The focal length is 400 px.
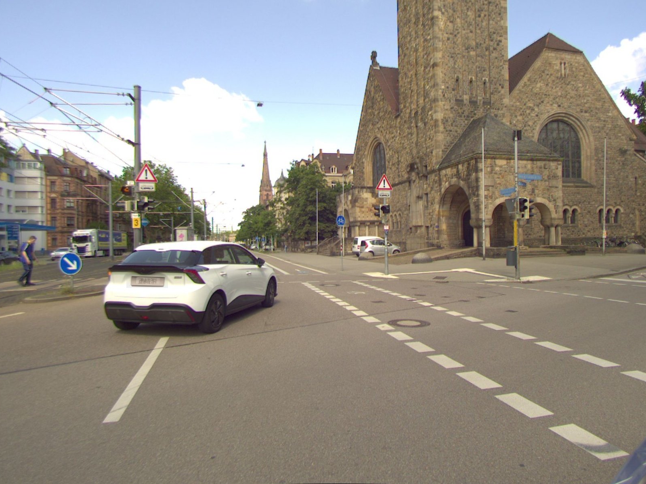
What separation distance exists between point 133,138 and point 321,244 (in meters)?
31.5

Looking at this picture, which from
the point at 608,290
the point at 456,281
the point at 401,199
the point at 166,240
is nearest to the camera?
the point at 166,240

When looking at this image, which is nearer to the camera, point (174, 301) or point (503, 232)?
point (174, 301)

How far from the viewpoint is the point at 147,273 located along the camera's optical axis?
247 inches

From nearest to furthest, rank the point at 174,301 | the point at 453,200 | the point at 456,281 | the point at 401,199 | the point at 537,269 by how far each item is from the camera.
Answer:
the point at 174,301
the point at 456,281
the point at 537,269
the point at 453,200
the point at 401,199

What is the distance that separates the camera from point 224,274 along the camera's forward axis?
23.2ft

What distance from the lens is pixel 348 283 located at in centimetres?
1455

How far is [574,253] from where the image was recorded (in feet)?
85.5

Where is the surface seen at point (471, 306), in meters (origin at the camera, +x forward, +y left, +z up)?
(8.93, -3.35, -1.39)

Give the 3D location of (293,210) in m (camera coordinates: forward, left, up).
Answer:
(55.19, 3.98, 4.18)

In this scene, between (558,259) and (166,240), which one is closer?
(166,240)

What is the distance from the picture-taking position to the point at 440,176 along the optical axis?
102ft

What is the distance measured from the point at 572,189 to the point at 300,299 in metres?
36.1

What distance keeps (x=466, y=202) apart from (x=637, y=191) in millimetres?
20578

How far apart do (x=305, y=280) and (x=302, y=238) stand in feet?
146

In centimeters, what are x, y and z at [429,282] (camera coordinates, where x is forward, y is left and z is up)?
(1501, -403, -147)

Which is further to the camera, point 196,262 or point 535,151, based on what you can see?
point 535,151

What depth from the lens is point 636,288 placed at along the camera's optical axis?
11611 mm

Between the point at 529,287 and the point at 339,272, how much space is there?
31.8 ft

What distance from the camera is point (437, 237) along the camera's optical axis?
3207 centimetres

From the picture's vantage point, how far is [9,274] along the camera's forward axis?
2111 cm

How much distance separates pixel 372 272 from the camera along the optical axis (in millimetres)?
19289

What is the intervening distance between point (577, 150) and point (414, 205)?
17692mm
